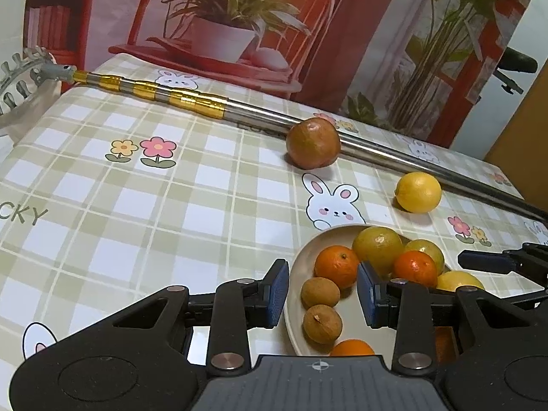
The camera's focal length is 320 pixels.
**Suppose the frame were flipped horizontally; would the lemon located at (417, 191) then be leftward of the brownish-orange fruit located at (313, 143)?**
yes

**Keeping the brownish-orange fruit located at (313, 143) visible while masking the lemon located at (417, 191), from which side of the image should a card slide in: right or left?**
right

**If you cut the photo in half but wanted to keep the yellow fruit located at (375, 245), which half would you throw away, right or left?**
left

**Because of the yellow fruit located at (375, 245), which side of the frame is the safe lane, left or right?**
left

